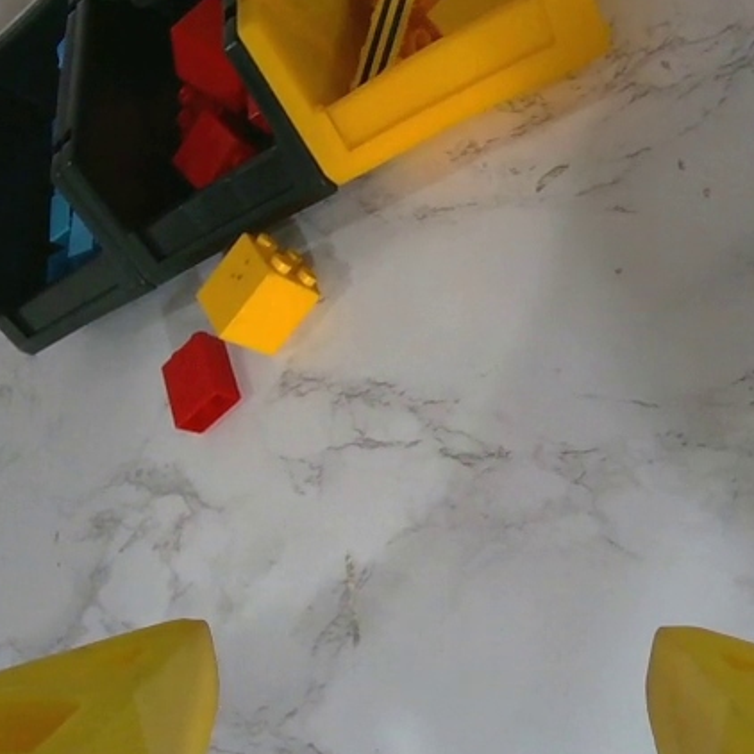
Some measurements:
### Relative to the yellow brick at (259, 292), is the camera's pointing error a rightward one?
yes

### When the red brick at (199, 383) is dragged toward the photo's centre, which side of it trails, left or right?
left

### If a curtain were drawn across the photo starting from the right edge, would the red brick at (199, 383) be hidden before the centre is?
no

